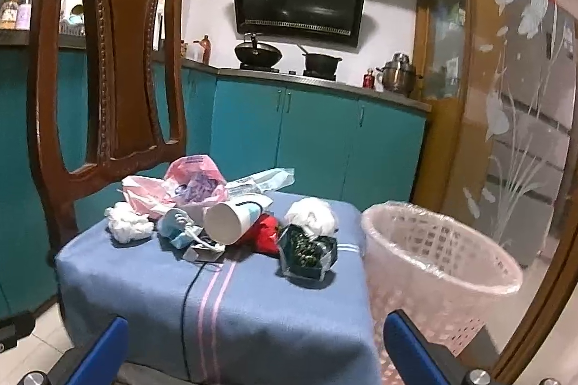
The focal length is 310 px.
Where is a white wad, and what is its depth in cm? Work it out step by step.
Position in the image: (312, 212)
Endpoints: (291, 204), (336, 229)
Size in the image = √((336 - 291)² + (229 - 204)²) = 51 px
Actual size ≈ 7.6 cm
Distance from the camera = focal length · actual size / size in the image = 310 · 7.6 / 51 = 46.2 cm
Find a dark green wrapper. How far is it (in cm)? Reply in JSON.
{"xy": [306, 253], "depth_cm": 34.6}
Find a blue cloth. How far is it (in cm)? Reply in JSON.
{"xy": [242, 317], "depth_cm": 29.5}
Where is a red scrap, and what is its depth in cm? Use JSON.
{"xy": [266, 231], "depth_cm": 40.5}
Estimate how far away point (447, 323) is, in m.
0.321
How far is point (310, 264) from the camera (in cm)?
34.1
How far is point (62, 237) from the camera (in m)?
0.347
